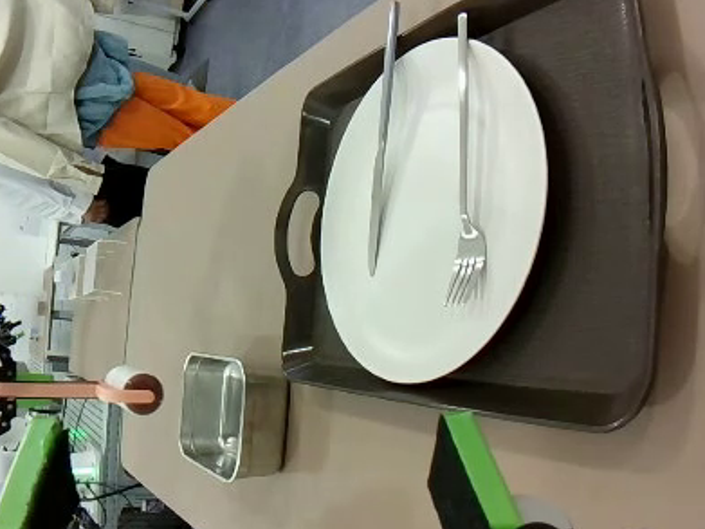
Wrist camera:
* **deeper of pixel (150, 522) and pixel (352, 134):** Pixel (150, 522).
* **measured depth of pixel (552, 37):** 42.2 cm.
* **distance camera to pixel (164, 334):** 104.0 cm.
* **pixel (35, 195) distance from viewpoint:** 187.2 cm.
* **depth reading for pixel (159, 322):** 107.4 cm.
